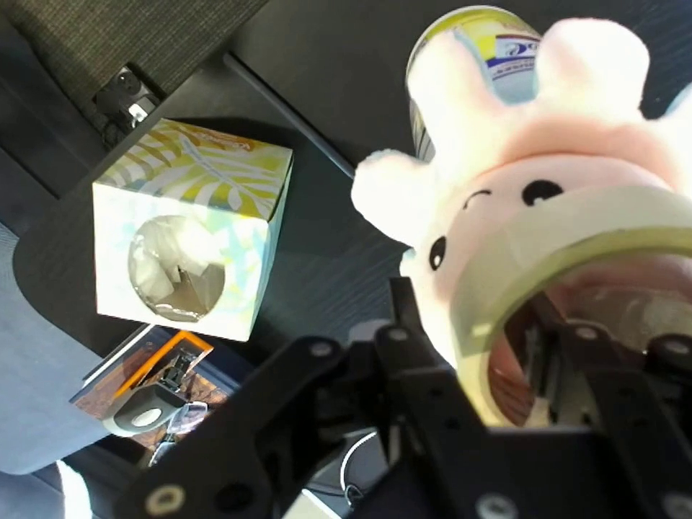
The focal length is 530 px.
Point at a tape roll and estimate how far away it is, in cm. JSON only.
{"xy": [642, 218], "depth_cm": 14.1}
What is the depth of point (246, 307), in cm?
38.9
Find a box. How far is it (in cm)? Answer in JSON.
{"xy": [190, 192], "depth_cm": 35.5}
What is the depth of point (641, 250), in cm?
14.2
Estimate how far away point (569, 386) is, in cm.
11.6
